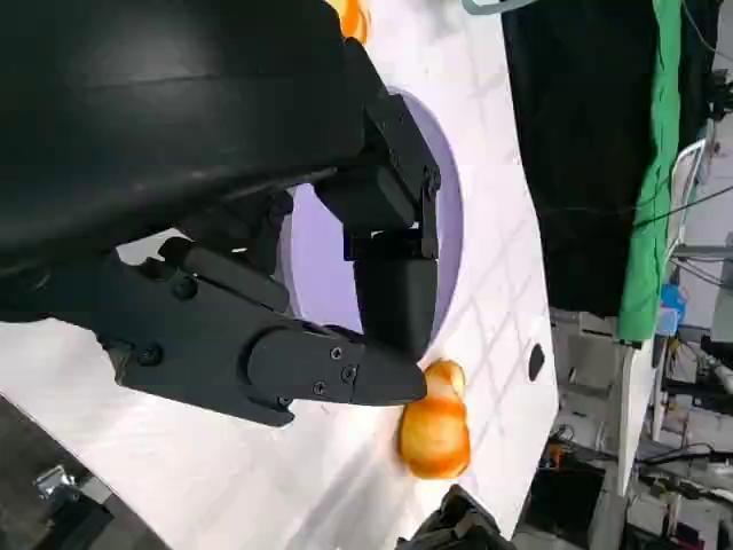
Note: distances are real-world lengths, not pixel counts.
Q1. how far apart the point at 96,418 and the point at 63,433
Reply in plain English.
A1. I'd say 1.3 cm.

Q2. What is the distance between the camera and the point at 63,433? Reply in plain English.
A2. I'd estimate 18.6 cm.

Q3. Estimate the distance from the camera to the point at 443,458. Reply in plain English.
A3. Depth: 36.9 cm.

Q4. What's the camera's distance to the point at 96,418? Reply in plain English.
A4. Somewhere near 19.6 cm.

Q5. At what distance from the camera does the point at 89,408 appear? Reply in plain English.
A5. Close to 19.3 cm.

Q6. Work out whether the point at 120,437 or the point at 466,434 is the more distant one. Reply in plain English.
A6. It would be the point at 466,434.

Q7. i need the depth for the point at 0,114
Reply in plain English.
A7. Close to 4.2 cm.

